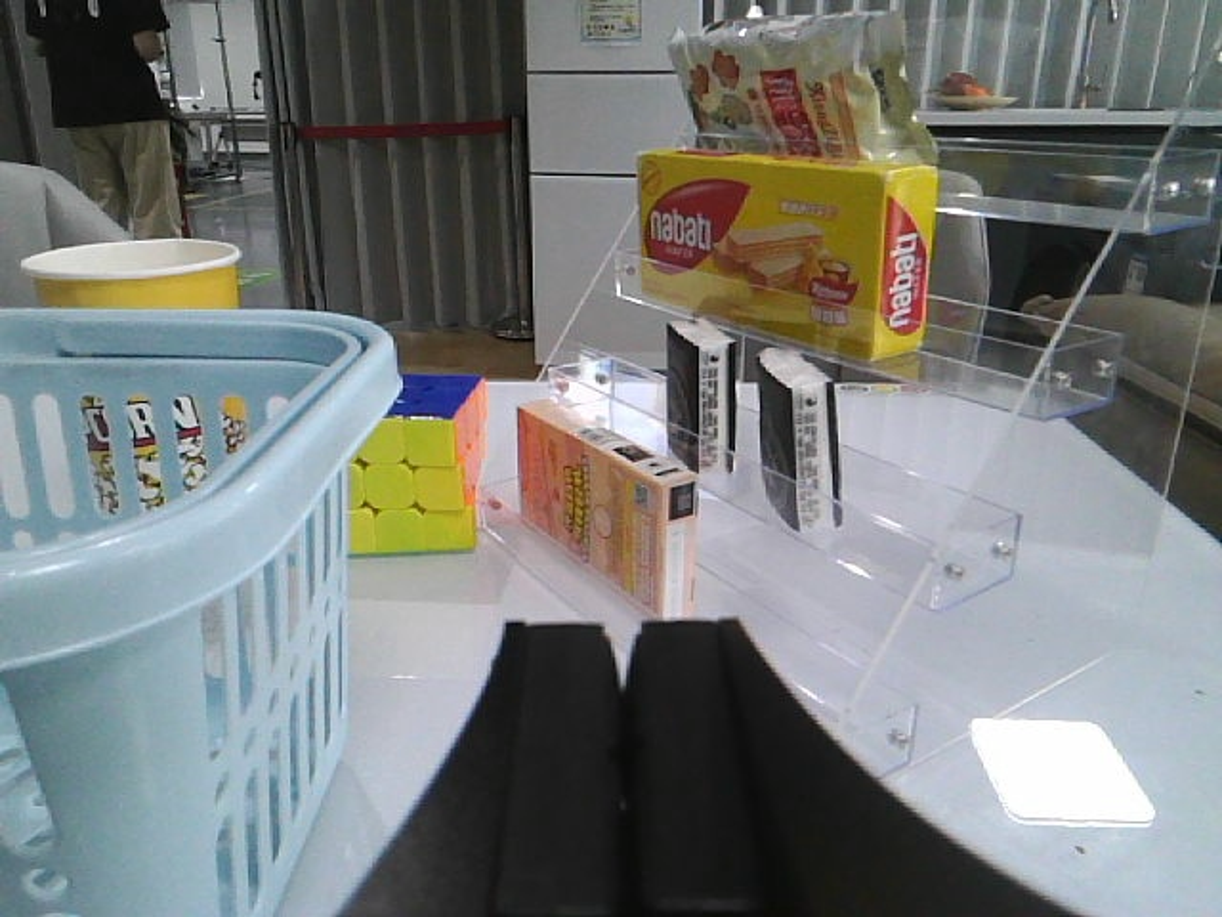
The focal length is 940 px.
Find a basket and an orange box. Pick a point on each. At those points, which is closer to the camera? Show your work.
Basket: pixel (176, 574), depth ≈ 19.8 cm
Orange box: pixel (791, 247), depth ≈ 48.6 cm
Depths: 19.8 < 48.6
Answer: basket
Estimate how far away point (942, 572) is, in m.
0.38
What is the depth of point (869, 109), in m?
0.48
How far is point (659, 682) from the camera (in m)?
0.10
